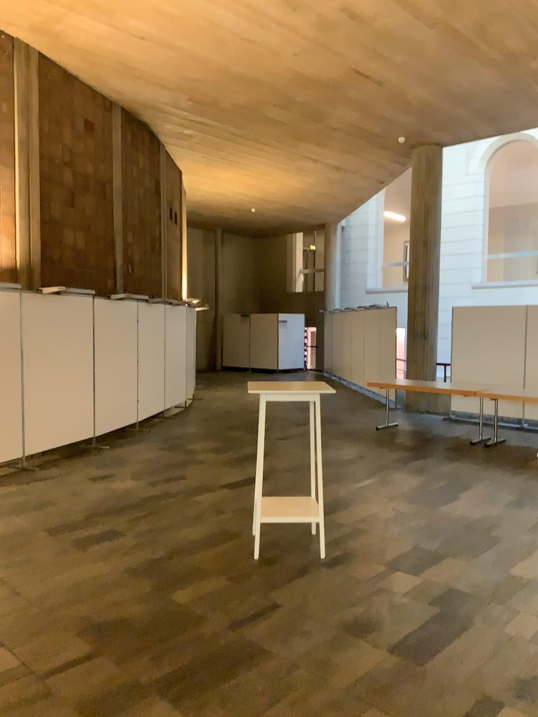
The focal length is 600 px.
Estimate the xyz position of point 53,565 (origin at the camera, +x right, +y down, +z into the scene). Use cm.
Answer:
(-142, 142, 394)

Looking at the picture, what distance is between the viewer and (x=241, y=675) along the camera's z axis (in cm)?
275

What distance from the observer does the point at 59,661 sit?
112 inches

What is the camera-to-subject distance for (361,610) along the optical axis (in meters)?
3.39

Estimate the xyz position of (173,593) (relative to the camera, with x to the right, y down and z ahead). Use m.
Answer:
(-0.56, 1.45, 3.57)

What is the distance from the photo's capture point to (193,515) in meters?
4.89

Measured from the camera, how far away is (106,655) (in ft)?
9.50

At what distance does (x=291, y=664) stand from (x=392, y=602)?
89cm

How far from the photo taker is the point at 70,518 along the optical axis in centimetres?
480

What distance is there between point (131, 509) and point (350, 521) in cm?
181

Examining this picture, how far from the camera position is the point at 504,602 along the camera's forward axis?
3.50m

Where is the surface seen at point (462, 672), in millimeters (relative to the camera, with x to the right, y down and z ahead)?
(914, 1512, 2805)

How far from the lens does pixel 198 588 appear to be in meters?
3.64

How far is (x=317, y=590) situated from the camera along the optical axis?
3633mm
